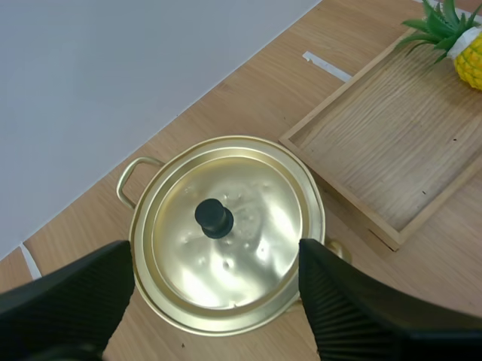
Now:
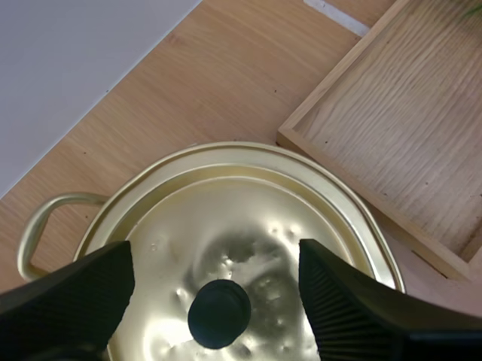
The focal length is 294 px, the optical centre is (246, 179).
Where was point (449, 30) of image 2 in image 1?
[412, 80]
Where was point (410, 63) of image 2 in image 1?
[380, 101]
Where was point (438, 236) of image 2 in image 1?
[386, 218]
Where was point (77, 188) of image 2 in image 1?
[149, 172]
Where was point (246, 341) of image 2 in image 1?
[229, 241]
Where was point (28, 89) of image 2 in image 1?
[131, 113]
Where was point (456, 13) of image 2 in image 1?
[418, 69]
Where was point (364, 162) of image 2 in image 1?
[338, 165]
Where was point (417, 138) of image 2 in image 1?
[379, 150]
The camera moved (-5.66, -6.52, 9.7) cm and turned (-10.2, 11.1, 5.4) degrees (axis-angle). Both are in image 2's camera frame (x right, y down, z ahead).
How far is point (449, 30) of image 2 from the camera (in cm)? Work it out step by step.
Match in image 1: (412, 80)
Lens distortion: small
Without the rotation = (412, 80) rotated by (10.2, -11.1, -5.4) degrees = (341, 16)
Shift in x = 341 - 449 = -108 px
Pixels from centre = 341 - 246 = 95 px
Depth = (focal length * move right - pixels from centre * move ahead) / shift = (294 * (-5.66) - 95 * 9.7) / (-108) = (-1664.04 - 921.5) / (-108) = -2585.54 / (-108) = 23.9 cm
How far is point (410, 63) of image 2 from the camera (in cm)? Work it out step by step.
Match in image 1: (380, 101)
Lens distortion: small
Without the rotation = (380, 101) rotated by (10.2, -11.1, -5.4) degrees = (312, 39)
Shift in x = 312 - 410 = -98 px
Pixels from centre = 312 - 246 = 66 px
Depth = (focal length * move right - pixels from centre * move ahead) / shift = (294 * (-5.66) - 66 * 9.7) / (-98) = (-1664.04 - 640.2) / (-98) = -2304.24 / (-98) = 23.5 cm
